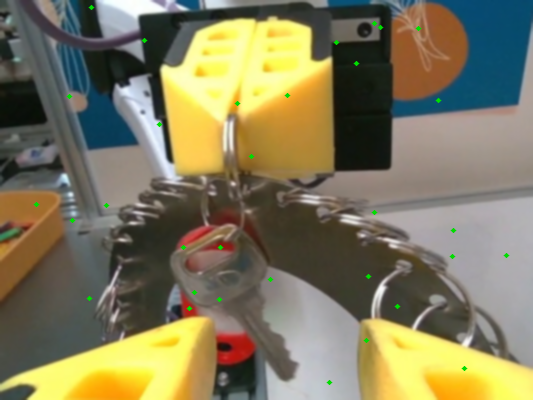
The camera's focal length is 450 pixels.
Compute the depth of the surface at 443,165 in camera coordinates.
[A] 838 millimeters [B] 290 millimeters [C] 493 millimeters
[A] 838 millimeters
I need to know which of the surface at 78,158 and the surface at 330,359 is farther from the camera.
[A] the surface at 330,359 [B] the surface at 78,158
[B] the surface at 78,158
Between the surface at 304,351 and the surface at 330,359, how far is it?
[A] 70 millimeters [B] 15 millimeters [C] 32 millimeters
[C] 32 millimeters
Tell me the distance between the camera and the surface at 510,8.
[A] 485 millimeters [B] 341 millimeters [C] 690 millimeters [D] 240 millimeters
[C] 690 millimeters
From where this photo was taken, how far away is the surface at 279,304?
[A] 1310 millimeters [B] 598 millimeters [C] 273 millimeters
[B] 598 millimeters
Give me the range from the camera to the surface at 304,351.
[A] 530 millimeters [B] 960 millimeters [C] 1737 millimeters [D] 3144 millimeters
[A] 530 millimeters
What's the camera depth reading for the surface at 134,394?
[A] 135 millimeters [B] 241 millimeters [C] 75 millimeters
[C] 75 millimeters
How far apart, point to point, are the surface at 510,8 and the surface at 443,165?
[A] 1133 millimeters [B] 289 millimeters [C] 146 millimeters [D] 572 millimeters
[B] 289 millimeters
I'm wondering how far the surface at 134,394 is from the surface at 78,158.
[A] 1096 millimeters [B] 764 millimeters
[B] 764 millimeters
